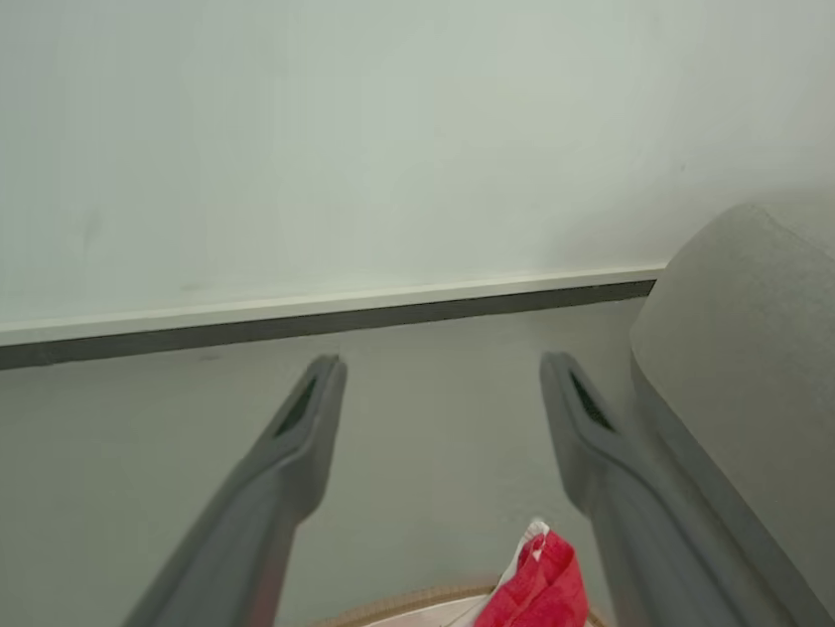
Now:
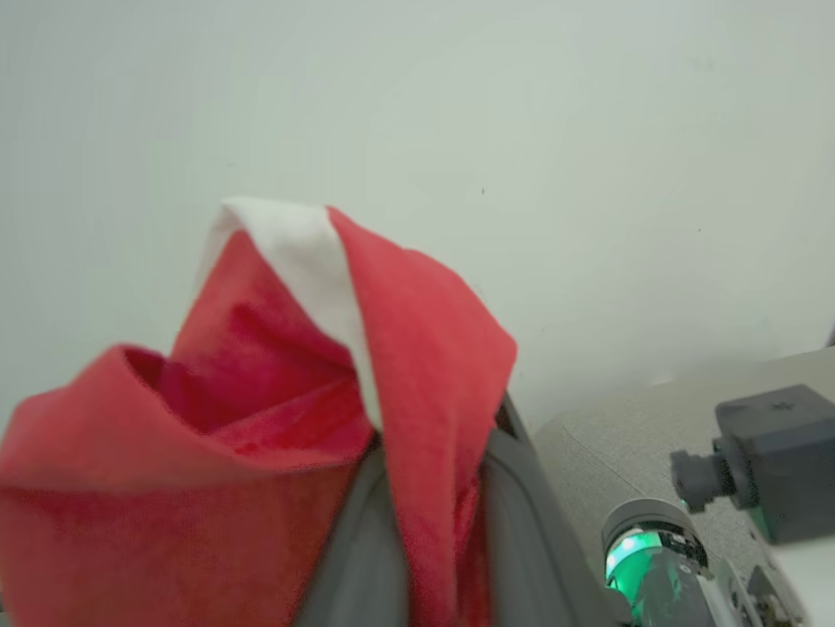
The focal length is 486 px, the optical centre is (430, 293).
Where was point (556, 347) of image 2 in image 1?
[725, 128]
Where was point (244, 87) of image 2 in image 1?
out of view
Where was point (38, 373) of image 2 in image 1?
[52, 60]
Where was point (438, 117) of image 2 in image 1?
out of view
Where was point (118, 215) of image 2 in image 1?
out of view
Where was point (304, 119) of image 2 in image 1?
out of view
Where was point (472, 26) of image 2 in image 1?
out of view
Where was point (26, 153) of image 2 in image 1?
out of view
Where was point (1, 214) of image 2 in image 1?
out of view
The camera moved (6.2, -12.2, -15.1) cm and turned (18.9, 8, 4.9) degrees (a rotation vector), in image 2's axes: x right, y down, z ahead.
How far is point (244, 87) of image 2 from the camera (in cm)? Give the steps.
In image 1: out of view, so can't triangulate
Estimated depth ≈ 51.5 cm
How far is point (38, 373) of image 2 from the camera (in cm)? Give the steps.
In image 1: (52, 60)
Lens distortion: too large to triangulate
Estimated depth ≈ 51.9 cm
